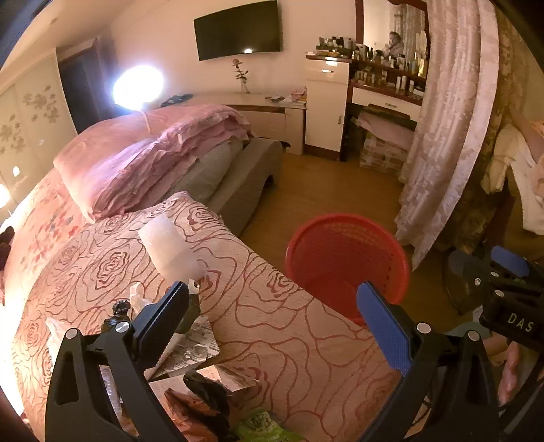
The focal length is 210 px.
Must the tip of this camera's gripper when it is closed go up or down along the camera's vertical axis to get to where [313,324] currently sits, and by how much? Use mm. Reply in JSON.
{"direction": "down", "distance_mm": 70}

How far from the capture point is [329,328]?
0.20m

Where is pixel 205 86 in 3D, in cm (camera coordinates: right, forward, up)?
(-73.6, 187.8, 156.0)

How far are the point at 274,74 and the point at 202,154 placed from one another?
52.17 inches

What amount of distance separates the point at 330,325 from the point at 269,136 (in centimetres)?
161.6

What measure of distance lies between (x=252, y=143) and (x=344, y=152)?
76.5 cm

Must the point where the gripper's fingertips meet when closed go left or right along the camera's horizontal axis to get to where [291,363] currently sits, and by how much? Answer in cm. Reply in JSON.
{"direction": "right", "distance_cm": 2.0}

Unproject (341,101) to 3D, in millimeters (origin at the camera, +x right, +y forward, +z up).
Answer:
(456, 1145, 821)

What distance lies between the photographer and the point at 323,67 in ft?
3.33

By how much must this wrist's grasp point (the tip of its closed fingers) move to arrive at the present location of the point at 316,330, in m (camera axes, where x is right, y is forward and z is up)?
(0.048, 0.070, -0.076)

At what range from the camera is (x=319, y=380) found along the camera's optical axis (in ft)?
0.53

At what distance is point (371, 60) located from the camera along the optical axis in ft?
3.38

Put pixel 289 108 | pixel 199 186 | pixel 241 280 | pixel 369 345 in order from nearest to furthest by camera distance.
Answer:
pixel 369 345, pixel 241 280, pixel 199 186, pixel 289 108

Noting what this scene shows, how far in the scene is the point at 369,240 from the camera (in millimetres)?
366

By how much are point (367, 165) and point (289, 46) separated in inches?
47.48

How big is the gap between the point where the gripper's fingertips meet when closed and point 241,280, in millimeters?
124

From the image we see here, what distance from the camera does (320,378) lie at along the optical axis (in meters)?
0.16

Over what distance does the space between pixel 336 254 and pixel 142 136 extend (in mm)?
909

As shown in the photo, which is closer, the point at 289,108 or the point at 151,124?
the point at 151,124

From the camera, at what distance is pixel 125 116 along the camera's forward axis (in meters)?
1.21

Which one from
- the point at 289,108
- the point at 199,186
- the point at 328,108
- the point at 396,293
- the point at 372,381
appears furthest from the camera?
the point at 289,108

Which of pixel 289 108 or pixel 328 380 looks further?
pixel 289 108

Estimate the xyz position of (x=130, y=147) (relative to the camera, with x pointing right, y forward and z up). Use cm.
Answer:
(-54.1, 62.7, 30.2)

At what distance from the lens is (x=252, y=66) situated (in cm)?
153.7

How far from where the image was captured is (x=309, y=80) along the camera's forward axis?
1121mm

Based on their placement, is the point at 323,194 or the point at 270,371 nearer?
the point at 270,371

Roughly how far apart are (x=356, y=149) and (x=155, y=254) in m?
1.67
